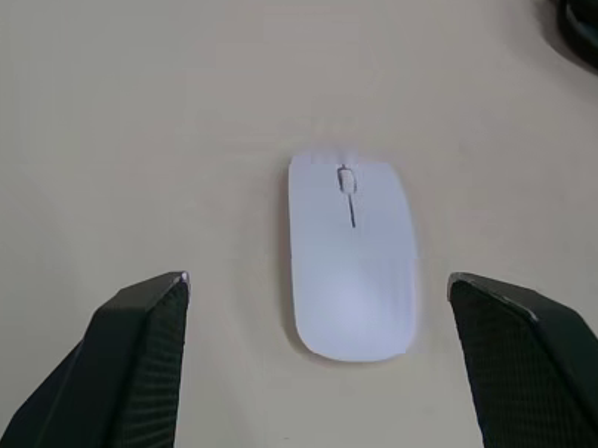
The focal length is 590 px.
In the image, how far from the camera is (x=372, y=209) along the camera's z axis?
26.2 centimetres

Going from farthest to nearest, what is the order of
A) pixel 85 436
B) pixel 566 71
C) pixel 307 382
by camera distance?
pixel 566 71, pixel 307 382, pixel 85 436

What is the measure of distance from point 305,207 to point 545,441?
0.196 m

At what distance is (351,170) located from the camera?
27.6cm

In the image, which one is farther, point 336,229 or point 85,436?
point 336,229

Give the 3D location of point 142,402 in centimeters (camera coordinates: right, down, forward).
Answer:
(-1.8, 2.1, 6.6)

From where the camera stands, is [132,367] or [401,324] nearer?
[132,367]

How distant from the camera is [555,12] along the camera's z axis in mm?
379

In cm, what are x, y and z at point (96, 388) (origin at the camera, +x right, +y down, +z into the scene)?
(-2.2, 1.8, 6.3)

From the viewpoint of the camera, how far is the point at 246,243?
10.11 inches

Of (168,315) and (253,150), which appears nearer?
(168,315)

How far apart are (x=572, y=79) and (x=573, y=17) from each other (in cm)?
4.6

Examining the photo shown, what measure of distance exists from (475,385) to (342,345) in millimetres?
137

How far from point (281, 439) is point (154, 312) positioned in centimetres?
14.3

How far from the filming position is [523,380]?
0.075 meters

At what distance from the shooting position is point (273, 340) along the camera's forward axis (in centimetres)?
23.1

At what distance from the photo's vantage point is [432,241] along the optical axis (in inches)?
10.45

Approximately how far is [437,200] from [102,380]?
0.234 metres

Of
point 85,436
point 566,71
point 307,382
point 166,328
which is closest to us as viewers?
point 85,436

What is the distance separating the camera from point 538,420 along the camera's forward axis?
0.071 m

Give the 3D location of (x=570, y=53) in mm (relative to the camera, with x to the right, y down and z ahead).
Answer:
(162, -102, 358)

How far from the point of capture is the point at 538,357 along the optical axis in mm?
71

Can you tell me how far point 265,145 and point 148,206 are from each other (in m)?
0.066
